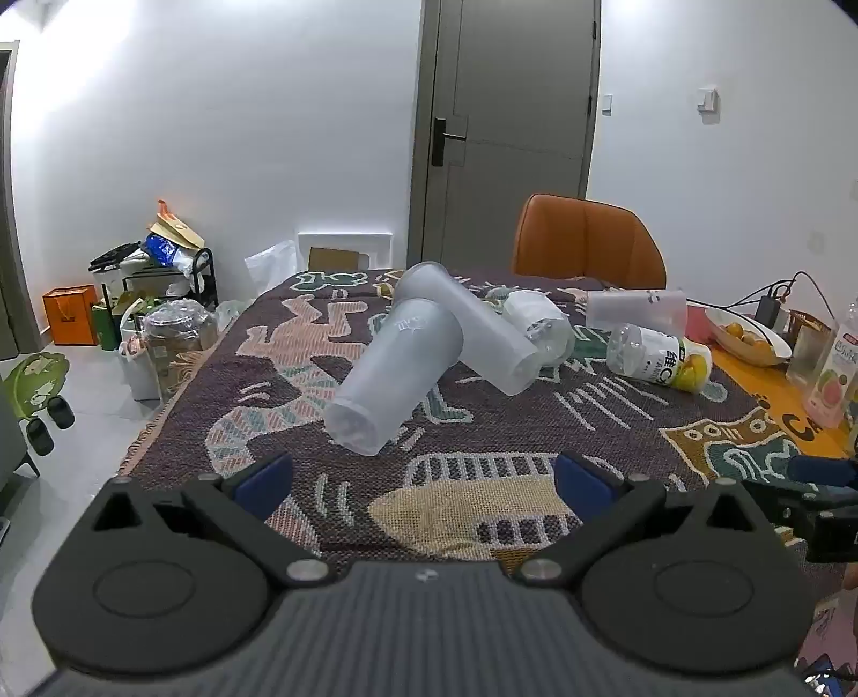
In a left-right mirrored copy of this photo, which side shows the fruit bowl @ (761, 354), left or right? left
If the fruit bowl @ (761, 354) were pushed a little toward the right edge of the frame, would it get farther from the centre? yes
